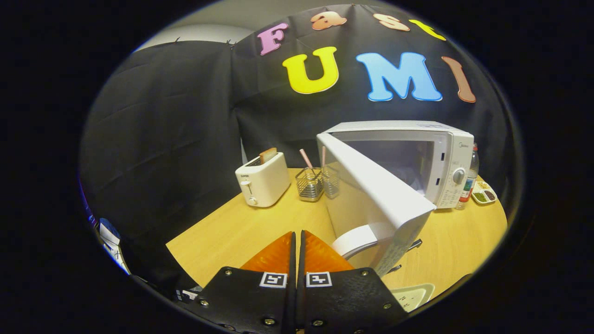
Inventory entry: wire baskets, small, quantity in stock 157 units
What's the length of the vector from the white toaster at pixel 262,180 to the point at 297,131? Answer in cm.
Roughly 41.5 cm.
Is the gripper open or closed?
Closed
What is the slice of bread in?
The white toaster
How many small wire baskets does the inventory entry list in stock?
157 units
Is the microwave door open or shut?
The microwave door is open.
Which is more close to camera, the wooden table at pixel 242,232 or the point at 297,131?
The wooden table at pixel 242,232.
